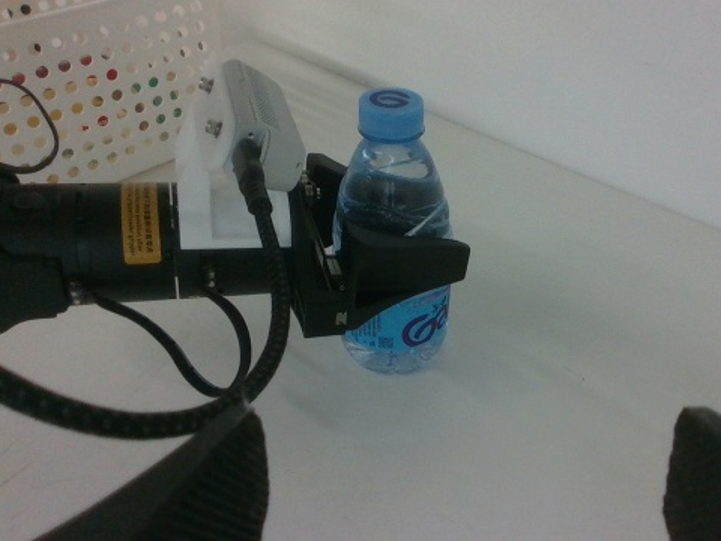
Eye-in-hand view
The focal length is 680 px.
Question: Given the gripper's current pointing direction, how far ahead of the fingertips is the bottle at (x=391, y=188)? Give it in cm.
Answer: 21.9

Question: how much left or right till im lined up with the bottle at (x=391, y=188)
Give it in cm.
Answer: left 2.9

